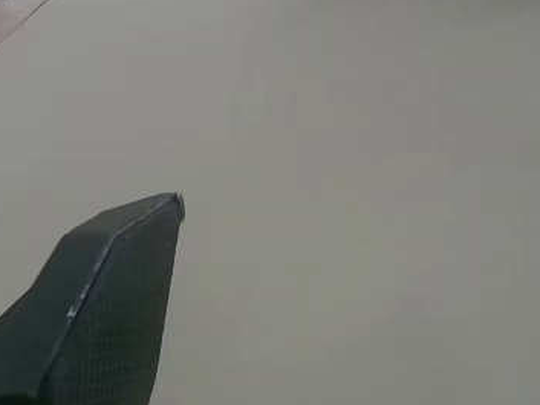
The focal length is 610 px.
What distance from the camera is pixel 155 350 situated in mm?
88

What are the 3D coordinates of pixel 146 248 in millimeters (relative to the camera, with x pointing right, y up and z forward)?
(-17, -6, 86)

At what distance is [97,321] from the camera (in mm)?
68

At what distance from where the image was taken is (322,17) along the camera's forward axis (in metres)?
0.306

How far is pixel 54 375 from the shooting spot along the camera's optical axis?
60 millimetres

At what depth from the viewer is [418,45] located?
0.911 feet

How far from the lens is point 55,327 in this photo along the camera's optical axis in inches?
2.50

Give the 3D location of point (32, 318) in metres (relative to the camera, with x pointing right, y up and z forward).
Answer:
(-0.025, -0.012, 0.066)

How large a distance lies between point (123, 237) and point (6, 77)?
0.268m

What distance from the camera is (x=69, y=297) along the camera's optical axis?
67mm

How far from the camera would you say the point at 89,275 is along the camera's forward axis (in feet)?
0.227

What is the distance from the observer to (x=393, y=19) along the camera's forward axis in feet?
0.968

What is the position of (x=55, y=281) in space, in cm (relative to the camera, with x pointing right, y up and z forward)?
(-2.4, -0.9, 7.0)
